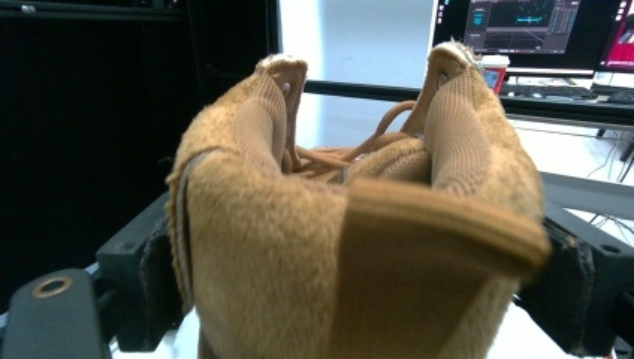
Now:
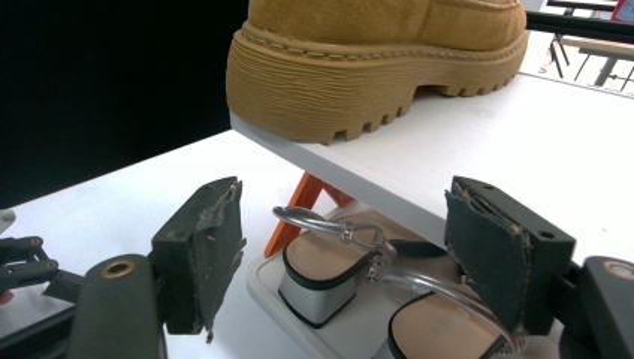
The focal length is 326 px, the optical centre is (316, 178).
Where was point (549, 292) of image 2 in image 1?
on the gripper
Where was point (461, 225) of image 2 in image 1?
on the gripper
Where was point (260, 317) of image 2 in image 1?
out of view
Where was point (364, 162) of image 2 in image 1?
out of view
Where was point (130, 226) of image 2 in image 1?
out of view
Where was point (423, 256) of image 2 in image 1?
out of view
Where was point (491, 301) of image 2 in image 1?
on the gripper
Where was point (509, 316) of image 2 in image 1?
on the gripper
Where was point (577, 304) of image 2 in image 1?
on the gripper
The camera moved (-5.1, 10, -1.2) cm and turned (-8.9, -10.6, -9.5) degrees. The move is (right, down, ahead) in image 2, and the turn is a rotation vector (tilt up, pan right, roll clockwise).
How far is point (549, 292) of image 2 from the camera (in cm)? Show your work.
Same point in image 1: it moves with the camera, so can't triangulate
Depth by eye: about 6.9 cm
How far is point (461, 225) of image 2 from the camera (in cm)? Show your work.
Same point in image 1: it moves with the camera, so can't triangulate
Depth by eye: about 8.8 cm
